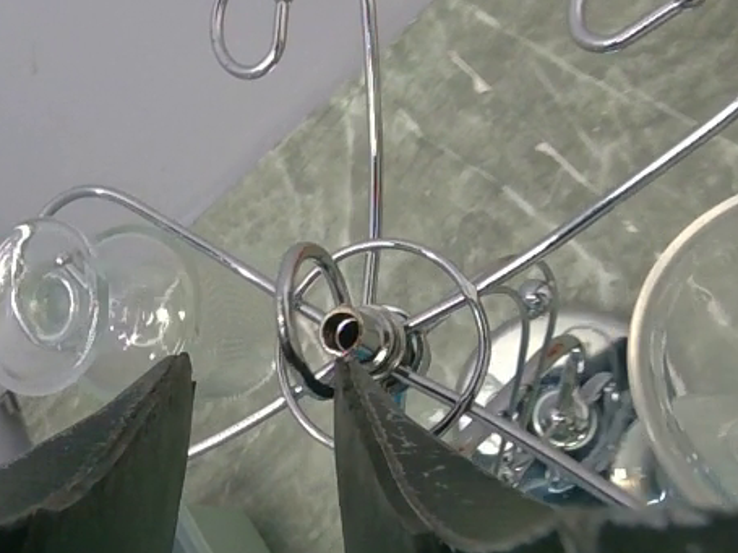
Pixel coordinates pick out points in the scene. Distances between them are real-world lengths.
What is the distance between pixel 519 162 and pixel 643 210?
9.0 centimetres

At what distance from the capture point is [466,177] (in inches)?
21.13

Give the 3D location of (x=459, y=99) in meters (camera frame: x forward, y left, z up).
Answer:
(0.555, -0.068, 0.136)

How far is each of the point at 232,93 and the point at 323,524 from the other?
0.335 m

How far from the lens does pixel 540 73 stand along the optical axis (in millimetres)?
538

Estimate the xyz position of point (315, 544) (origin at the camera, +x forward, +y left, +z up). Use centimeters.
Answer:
(50.4, 3.9, -19.5)

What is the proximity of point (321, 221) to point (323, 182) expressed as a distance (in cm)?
3.4

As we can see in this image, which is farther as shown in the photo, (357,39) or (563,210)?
(357,39)

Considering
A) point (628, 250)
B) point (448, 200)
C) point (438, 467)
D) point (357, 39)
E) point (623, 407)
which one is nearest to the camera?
point (438, 467)

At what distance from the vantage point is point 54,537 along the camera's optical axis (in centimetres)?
6.0

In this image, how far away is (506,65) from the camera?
54.8 cm

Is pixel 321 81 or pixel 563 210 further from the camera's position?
pixel 321 81

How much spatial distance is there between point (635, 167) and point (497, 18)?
0.163 meters

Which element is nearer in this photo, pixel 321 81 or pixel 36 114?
pixel 36 114

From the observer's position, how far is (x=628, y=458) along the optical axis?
1.434ft

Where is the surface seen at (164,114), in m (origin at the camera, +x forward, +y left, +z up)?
(0.522, 0.156, 0.124)

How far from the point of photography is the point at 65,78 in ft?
1.480

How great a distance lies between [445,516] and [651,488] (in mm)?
412

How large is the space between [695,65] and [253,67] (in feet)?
1.005

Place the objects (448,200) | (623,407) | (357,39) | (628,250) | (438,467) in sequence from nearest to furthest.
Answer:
(438,467), (623,407), (628,250), (448,200), (357,39)

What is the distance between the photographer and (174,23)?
469 mm

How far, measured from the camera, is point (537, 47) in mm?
543

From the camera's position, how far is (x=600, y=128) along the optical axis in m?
0.511
